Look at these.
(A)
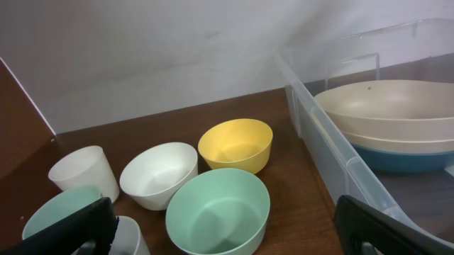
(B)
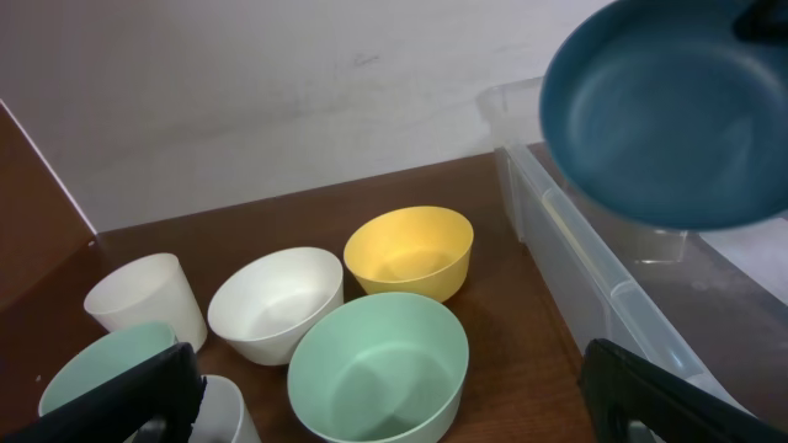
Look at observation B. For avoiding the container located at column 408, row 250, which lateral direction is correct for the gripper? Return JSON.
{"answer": "left"}
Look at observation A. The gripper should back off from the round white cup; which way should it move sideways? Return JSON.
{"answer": "right"}
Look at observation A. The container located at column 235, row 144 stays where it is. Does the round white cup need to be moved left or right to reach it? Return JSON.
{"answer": "right"}
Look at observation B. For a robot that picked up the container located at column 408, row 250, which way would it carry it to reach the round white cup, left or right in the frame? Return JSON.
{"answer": "left"}
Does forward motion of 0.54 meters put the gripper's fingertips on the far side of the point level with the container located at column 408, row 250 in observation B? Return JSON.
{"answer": true}
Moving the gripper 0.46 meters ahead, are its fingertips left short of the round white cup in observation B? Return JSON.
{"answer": false}
